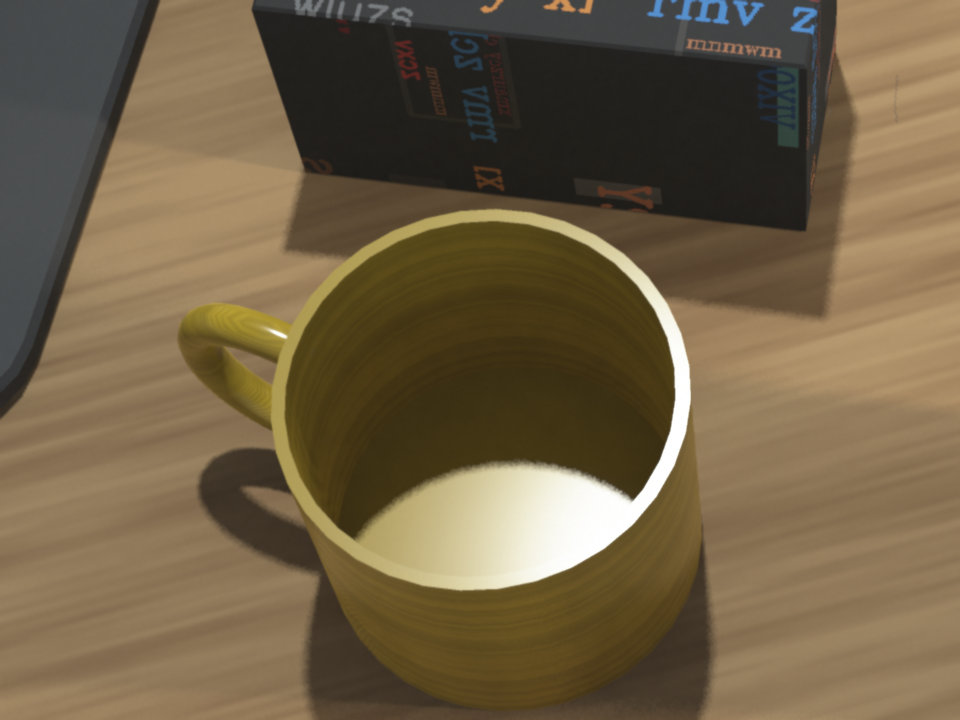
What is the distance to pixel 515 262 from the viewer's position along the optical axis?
60.2 centimetres

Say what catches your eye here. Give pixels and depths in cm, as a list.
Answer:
- mug [482, 451]: 64.3 cm

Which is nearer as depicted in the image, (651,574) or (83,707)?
(651,574)

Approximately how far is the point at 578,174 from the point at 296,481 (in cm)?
13.9

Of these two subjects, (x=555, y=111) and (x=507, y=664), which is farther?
(x=555, y=111)

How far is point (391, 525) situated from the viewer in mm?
637

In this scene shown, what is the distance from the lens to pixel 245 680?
62.8 cm

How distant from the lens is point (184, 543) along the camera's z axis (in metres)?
0.65

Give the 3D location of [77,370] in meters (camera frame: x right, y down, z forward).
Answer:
(-0.104, 0.003, 0.670)

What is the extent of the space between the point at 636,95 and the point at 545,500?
0.10m

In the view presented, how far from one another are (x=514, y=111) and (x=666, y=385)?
0.279ft

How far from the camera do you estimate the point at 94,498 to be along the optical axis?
654 mm

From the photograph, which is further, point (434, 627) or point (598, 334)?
point (598, 334)

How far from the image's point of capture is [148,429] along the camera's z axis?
0.66 m

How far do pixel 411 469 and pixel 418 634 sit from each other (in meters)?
0.07

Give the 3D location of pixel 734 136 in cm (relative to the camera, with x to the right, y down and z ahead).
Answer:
(6.2, -5.4, 62.9)

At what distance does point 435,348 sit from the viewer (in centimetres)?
63.5

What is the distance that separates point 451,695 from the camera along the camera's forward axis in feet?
2.02
